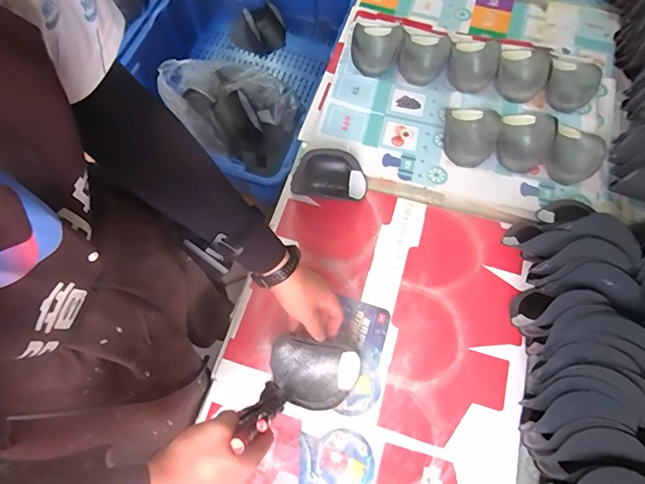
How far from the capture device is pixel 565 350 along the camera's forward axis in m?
0.590

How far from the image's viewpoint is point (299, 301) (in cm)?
52.8

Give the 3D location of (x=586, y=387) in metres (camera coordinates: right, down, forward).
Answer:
(0.360, 0.198, 0.560)

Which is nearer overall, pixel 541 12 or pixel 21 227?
pixel 21 227

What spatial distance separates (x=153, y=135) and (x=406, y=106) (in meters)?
0.573

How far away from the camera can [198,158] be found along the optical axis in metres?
0.458

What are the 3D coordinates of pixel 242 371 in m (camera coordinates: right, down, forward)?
(-0.127, 0.203, 0.644)

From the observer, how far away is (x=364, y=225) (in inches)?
28.93

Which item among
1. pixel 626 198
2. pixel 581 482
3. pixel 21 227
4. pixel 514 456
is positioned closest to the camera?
pixel 21 227

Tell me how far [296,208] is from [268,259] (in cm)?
25.7

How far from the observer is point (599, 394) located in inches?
21.70

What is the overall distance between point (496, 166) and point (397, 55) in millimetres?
323

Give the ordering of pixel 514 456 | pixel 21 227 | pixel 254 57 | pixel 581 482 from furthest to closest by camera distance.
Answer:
1. pixel 254 57
2. pixel 514 456
3. pixel 581 482
4. pixel 21 227

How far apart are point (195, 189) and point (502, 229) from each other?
1.748 feet

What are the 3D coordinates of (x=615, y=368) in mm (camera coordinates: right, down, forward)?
(397, 171, 556)

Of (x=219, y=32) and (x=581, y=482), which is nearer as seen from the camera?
(x=581, y=482)

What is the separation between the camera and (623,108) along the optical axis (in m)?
0.853

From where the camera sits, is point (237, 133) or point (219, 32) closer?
point (237, 133)

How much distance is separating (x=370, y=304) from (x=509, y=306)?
0.229 m

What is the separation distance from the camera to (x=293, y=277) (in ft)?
1.712

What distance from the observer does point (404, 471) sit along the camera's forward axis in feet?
1.963

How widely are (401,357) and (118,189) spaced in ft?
1.562

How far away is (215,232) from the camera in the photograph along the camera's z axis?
0.480 m
